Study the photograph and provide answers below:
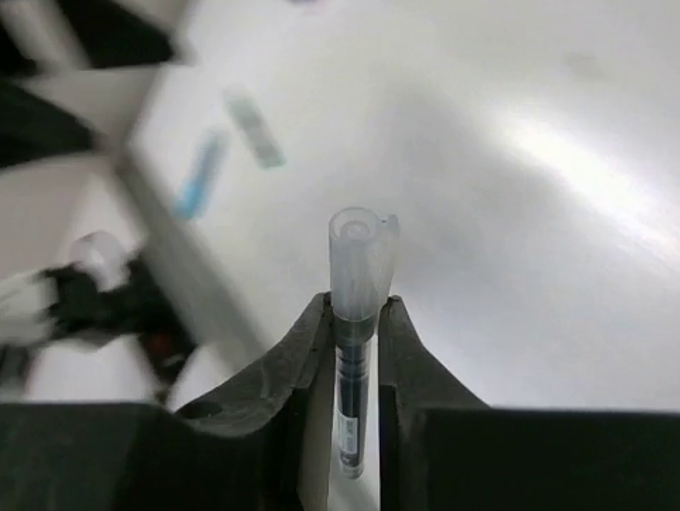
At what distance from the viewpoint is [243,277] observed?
62.6 cm

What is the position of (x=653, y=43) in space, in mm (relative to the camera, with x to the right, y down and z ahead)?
(212, -144, 353)

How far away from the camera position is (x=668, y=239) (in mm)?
340

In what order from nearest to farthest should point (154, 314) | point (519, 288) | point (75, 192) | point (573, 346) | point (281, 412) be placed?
point (281, 412), point (573, 346), point (519, 288), point (154, 314), point (75, 192)

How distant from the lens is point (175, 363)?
0.687 meters

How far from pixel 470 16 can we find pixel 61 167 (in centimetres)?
67.5

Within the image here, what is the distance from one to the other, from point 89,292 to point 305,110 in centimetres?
32.3

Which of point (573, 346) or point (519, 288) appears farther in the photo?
point (519, 288)

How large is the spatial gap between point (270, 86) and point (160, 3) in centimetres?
29.6

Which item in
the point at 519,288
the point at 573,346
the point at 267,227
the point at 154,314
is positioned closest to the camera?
the point at 573,346

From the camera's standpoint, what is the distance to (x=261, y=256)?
1.992ft

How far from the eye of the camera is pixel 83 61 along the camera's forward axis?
1.087ft

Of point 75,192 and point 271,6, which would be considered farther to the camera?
point 75,192

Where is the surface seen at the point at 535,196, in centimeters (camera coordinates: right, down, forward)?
(14.6, -4.4, 40.3)

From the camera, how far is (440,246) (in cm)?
45.6

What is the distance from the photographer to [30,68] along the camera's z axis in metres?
0.326

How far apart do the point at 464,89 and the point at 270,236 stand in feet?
0.855

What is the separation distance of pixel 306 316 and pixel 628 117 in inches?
13.01

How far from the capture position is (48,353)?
952 millimetres

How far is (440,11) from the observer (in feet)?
1.551

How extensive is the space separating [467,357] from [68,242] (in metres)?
0.739

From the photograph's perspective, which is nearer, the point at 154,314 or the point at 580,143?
the point at 580,143

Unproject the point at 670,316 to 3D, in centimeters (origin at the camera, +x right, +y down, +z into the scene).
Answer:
(21.0, 3.9, 33.6)
